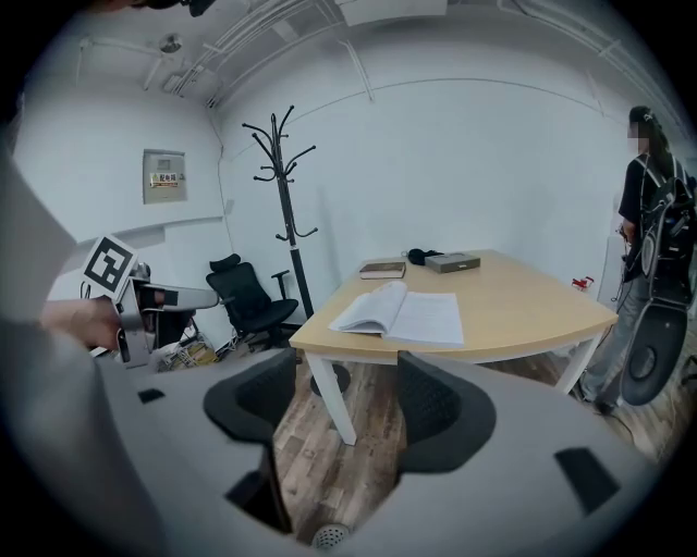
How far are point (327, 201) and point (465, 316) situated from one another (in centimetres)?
123.0

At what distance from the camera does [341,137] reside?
1083 millimetres

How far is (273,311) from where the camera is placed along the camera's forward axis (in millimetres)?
1355

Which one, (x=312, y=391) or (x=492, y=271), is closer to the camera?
(x=492, y=271)

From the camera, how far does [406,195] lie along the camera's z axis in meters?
1.085

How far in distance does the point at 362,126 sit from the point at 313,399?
2.002m

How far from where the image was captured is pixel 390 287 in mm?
552

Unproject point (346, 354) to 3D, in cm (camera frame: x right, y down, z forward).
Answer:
(-0.2, 20.1, 38.2)

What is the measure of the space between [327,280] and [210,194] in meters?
1.631

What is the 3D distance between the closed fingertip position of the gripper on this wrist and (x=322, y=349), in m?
0.335

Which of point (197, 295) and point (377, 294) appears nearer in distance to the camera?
point (197, 295)

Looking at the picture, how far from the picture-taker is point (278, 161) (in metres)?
0.703

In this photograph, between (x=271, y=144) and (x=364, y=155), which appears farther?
(x=364, y=155)

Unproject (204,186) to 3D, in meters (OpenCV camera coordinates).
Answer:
(-1.558, -0.939, 1.333)

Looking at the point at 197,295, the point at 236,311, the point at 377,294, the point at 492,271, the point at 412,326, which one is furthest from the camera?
the point at 236,311

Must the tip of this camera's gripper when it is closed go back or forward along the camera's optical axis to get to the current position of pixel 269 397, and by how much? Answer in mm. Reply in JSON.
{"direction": "back", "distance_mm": 44}

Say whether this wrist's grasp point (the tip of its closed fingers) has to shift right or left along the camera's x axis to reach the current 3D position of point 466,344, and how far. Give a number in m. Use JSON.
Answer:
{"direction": "right", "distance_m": 0.265}

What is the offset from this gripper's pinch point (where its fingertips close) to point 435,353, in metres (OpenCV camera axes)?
(0.191, 0.116, 0.196)

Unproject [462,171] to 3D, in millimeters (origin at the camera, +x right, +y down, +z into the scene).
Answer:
(805, -713, 910)

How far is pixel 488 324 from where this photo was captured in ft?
1.071

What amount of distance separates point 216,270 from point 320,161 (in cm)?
144.7

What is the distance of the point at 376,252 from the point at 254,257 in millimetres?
1305

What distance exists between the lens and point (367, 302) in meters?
0.507

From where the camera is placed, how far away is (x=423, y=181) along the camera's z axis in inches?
40.15

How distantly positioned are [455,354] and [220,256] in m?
2.110

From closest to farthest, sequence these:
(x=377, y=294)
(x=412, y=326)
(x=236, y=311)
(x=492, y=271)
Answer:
(x=412, y=326) → (x=377, y=294) → (x=492, y=271) → (x=236, y=311)

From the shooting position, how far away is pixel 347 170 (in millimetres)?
1152
